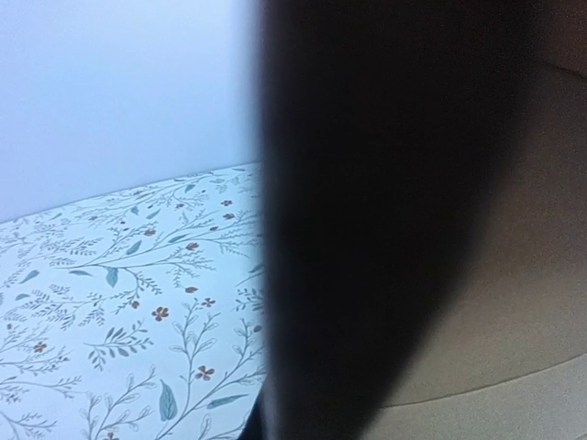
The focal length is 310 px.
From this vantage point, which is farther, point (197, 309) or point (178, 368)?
point (197, 309)

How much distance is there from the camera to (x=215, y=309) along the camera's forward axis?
0.862 ft

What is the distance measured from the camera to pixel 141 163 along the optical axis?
1.636 feet

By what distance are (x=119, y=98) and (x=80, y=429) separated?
465 mm

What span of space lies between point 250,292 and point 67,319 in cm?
18.8

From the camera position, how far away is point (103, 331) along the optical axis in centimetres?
23.2

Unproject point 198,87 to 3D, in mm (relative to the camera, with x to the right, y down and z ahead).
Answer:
(-156, -216, 483)

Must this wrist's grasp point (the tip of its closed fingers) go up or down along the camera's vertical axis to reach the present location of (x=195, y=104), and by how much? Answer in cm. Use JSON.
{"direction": "up", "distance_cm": 24.3}

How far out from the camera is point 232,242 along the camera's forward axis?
35.2 cm

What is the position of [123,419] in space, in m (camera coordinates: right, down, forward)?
(-0.116, 0.141, 0.163)

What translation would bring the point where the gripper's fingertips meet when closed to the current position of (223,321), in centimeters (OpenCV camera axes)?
(-5.7, 3.7, 15.8)

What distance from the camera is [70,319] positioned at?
0.240 meters

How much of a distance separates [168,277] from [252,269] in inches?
3.47

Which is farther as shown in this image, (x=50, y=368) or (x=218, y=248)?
(x=218, y=248)

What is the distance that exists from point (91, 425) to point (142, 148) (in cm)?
44.1

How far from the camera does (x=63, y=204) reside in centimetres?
46.1

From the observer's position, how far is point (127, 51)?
40.7cm

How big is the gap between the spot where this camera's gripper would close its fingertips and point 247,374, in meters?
0.131

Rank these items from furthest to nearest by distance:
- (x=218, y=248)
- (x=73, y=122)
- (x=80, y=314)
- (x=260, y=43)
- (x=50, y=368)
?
(x=260, y=43) > (x=73, y=122) > (x=218, y=248) > (x=80, y=314) > (x=50, y=368)

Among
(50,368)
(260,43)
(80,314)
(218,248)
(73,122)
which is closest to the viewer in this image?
(50,368)

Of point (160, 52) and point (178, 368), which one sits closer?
point (178, 368)

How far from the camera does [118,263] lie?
0.319 metres

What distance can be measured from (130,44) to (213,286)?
40.4cm

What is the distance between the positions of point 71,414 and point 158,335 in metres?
0.101

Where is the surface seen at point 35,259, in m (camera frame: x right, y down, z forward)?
(-0.343, 0.059, 0.321)

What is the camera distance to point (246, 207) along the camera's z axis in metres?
0.426
